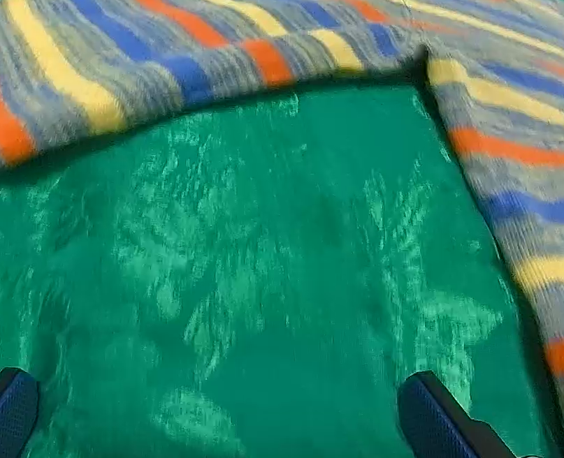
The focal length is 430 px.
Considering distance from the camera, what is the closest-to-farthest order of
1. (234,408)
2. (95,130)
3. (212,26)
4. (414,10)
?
(234,408) → (95,130) → (212,26) → (414,10)

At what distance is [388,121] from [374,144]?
0.61 inches

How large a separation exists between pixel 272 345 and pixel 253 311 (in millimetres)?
10

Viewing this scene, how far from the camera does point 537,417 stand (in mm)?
104

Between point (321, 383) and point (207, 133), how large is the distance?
0.268 ft

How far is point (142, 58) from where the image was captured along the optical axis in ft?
0.451

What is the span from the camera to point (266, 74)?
0.459ft

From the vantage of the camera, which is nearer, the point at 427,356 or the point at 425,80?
the point at 427,356

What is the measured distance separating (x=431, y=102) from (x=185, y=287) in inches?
4.84

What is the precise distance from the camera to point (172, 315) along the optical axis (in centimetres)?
10.1

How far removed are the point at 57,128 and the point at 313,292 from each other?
89 millimetres

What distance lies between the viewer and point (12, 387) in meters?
0.075

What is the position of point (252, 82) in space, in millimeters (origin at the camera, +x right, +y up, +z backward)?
(-9, 49, -138)

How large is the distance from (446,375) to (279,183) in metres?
0.073

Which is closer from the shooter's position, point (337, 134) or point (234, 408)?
point (234, 408)

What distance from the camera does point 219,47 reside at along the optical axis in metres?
0.139

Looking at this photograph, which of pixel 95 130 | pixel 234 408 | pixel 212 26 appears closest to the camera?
pixel 234 408

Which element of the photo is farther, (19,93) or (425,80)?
(425,80)

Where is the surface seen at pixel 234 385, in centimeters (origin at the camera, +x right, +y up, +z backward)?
(-1.0, -3.7, -9.6)

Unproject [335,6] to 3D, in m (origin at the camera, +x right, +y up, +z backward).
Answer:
(0.029, 0.106, -0.185)

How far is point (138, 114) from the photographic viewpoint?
0.408 ft

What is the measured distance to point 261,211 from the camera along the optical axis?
12.2 centimetres

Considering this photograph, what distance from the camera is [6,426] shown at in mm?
70
